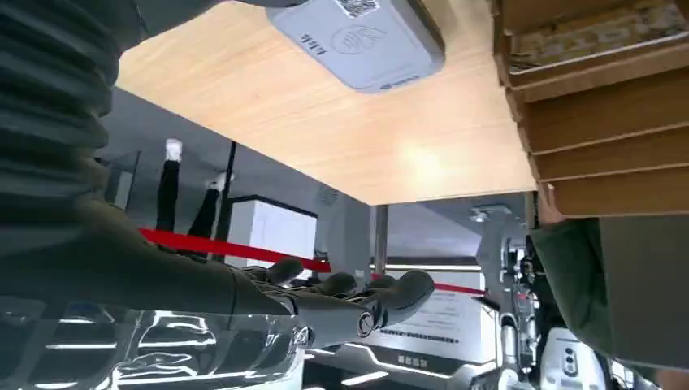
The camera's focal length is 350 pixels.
1. Looking at this photo, is the small grey rounded-rectangle card sensor near column 357, row 36 or the point at column 364, row 270 farther from where the picture was taken?
the point at column 364, row 270
2. Depth estimate for the point at column 196, row 63, please. [mm]
around 347 millimetres
3. depth of the point at column 354, row 56
[mm]
around 266 millimetres
4. Kindly provide the distance between the point at column 301, row 138 and the small grey rounded-rectangle card sensor near column 357, row 36. [mm]
around 257 millimetres
5. What depth would a depth sensor at the camera report for the point at column 179, row 65, in mm?
around 351 millimetres
6. Quick one: depth of the point at column 412, row 34, in mm?
around 239 millimetres
7. Need the closer of the point at column 301, row 138 and the point at column 651, row 65 to the camera.
the point at column 651, row 65
